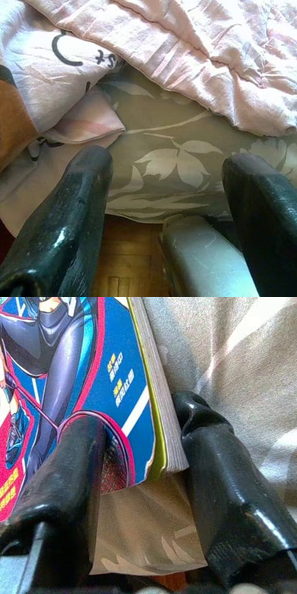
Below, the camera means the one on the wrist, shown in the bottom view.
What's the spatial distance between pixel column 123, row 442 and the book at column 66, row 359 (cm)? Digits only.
5.5

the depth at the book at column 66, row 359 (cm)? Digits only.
11.3

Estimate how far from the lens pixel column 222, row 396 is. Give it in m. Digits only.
0.089

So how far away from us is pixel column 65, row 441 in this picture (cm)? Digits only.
7.3

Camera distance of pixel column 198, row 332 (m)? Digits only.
0.089

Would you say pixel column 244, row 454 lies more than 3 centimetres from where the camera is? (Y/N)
Y

